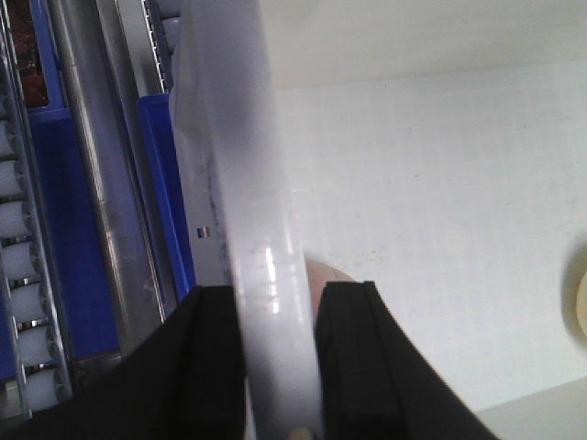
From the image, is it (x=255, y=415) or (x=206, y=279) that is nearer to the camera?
(x=255, y=415)

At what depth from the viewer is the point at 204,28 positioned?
0.303 ft

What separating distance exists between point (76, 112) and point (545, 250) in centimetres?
40.2

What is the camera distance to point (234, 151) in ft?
0.29

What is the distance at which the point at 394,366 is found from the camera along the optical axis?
7.9 centimetres

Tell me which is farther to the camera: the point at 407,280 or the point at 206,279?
the point at 407,280

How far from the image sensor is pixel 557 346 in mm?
356

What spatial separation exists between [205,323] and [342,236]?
0.24 metres

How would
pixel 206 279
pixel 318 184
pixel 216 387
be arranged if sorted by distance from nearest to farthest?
pixel 216 387, pixel 206 279, pixel 318 184

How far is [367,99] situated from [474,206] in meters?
0.12

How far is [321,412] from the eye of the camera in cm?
8.6

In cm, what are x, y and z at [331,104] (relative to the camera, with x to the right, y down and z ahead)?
(3.5, -6.8, 32.0)

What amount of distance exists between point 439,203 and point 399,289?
0.240 feet

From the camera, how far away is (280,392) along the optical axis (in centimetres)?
8.4

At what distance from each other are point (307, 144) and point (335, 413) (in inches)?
10.26

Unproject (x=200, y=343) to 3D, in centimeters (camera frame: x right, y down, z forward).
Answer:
(-1.6, 2.8, 8.9)

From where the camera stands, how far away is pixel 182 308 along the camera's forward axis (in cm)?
9.7

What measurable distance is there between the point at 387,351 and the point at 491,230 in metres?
0.30

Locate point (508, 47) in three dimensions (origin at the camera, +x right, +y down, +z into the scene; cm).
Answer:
(16.8, -11.4, 33.6)

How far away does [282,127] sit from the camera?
1.154 ft

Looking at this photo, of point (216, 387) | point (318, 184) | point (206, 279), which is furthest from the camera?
point (318, 184)

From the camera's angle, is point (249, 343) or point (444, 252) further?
point (444, 252)

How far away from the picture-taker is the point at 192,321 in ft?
0.30
